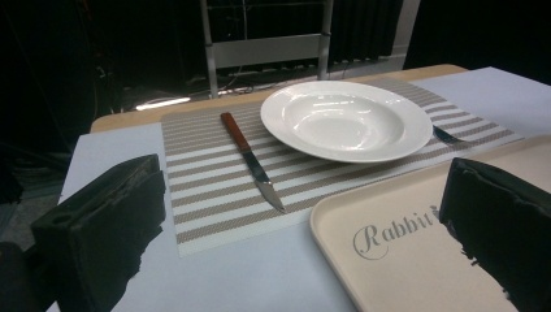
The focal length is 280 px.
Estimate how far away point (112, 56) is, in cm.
171.6
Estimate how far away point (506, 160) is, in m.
0.335
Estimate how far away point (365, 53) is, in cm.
261.8
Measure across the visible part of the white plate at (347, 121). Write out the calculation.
Physical size ~ 20.5 cm
Edges: (261, 111), (431, 132)
Apparent size = sqrt((431 - 261)**2 + (132 - 111)**2) = 171 px
